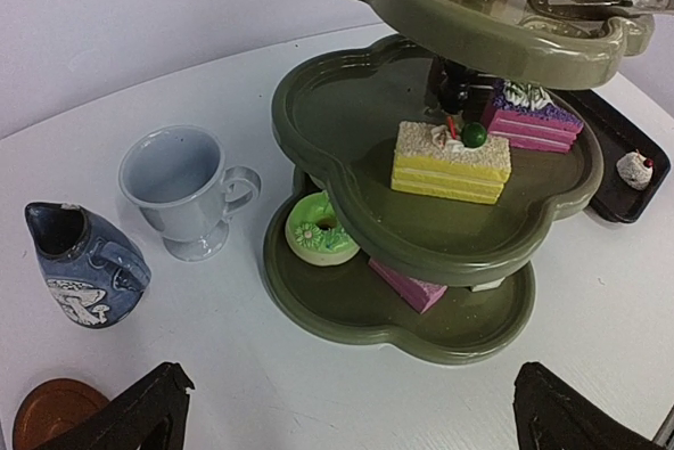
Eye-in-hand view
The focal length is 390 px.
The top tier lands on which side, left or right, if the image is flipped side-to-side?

Left

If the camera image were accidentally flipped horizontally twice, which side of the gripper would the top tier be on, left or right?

Right

